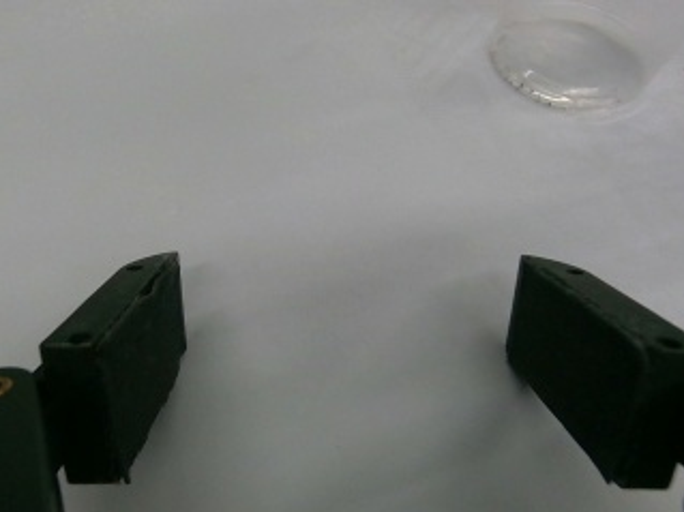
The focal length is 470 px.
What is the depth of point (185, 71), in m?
0.155
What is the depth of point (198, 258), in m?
0.119
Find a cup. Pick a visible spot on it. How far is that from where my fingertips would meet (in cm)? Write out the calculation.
Where the fingertips would meet: at (340, 288), depth ≈ 11.4 cm
Cup: at (580, 52), depth ≈ 15.6 cm
Ahead = object depth - fingertip depth = 15.6 - 11.4 = 4.2 cm
Right of the fingertips ≈ 8.5 cm
Down from the fingertips ≈ -7.7 cm
Total distance = √(ahead² + right² + down²) = √(4.2² + 8.5² + (-7.7)²) = 12.2 cm
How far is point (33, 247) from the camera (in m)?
0.121
